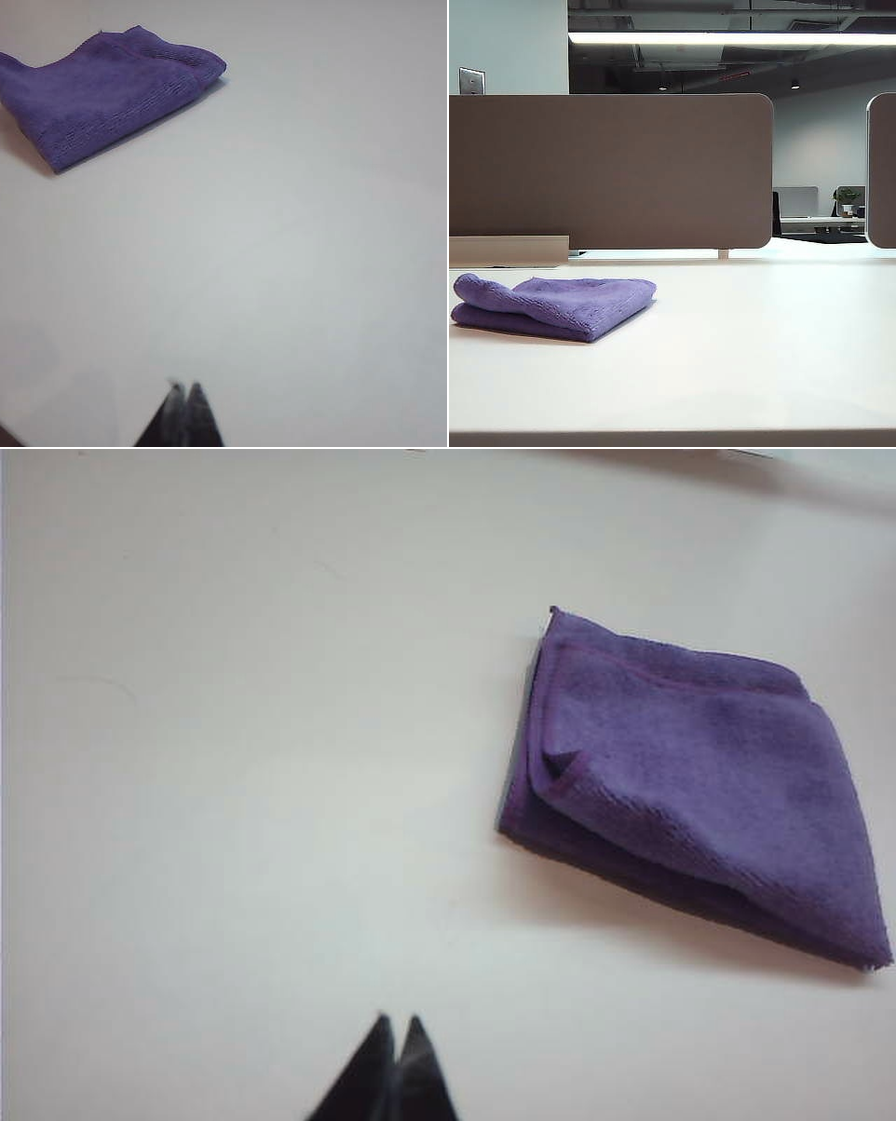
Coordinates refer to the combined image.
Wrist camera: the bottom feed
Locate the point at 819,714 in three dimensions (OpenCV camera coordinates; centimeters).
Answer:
(17.3, -3.5, 30.7)

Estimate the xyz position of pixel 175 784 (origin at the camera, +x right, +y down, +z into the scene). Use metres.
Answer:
(-0.101, -0.001, 0.228)

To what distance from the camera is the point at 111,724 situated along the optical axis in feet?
0.785

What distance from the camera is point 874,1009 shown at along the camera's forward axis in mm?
229

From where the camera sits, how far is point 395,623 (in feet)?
1.063

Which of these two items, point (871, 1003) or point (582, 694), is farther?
point (582, 694)

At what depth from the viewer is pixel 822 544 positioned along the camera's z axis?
1.732 ft

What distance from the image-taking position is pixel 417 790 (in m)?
0.251

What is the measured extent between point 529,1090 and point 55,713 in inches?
8.32

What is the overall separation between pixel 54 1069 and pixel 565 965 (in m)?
0.148

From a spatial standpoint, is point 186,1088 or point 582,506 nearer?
point 186,1088

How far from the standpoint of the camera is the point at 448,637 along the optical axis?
1.069 feet

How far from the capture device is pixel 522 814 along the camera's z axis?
0.782 feet

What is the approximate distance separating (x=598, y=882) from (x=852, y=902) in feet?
0.301

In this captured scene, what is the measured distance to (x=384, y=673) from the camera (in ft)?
0.968

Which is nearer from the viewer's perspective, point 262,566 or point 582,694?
point 582,694

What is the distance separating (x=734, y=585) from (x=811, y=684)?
104 mm
